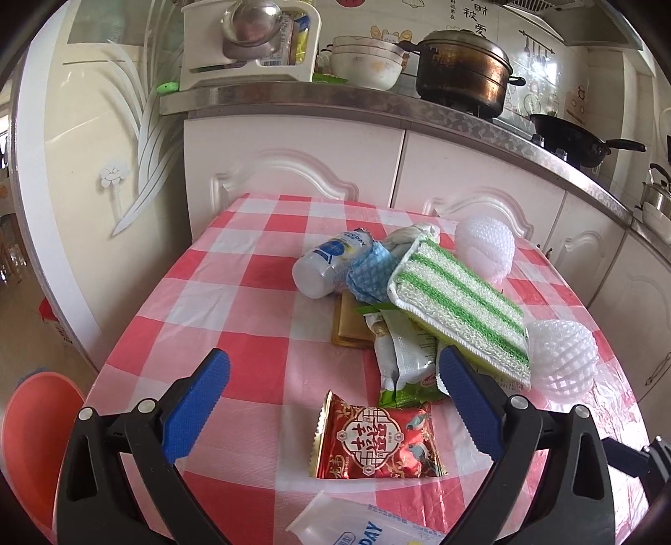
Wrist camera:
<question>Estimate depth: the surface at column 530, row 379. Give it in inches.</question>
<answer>5.5 inches</answer>
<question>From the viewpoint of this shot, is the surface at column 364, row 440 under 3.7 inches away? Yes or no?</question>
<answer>no</answer>
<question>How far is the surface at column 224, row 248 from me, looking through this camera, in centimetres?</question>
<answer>28.5 centimetres</answer>
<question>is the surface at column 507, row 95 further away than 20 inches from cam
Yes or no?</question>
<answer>yes</answer>
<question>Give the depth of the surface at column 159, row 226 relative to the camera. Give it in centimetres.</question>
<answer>47.7 centimetres</answer>
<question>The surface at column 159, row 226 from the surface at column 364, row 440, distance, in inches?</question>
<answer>23.1 inches</answer>
